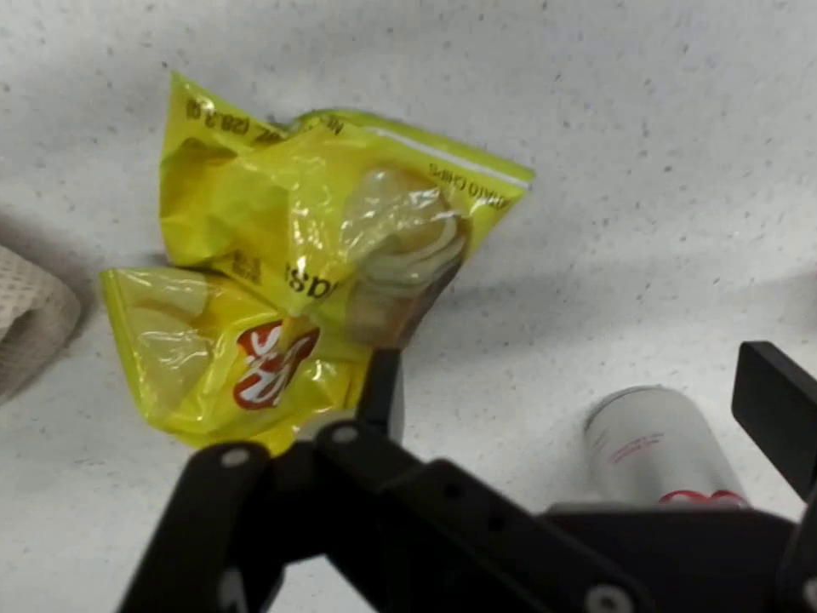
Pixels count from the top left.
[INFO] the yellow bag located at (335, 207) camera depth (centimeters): 19.7
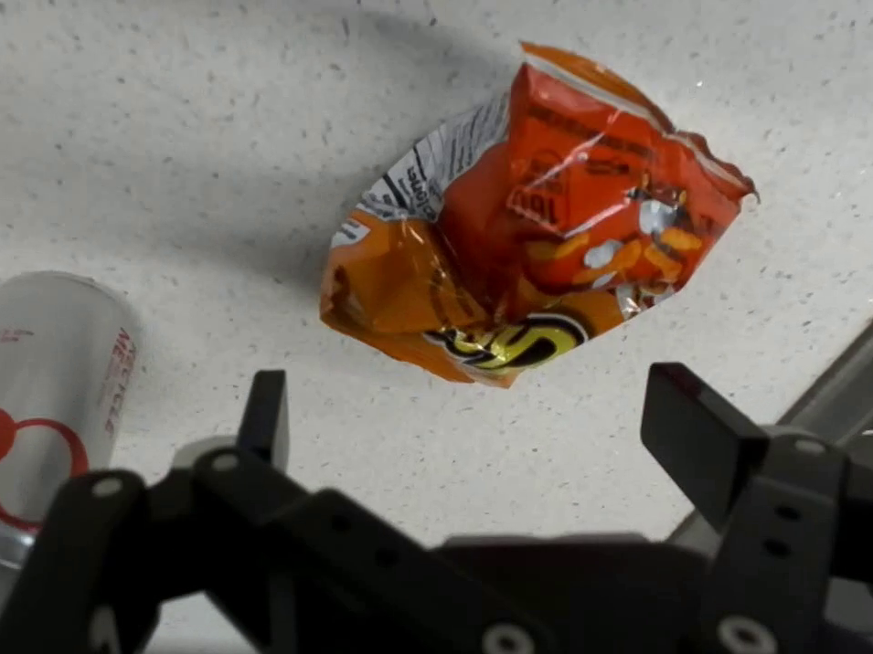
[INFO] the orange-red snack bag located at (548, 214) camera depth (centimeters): 15.6
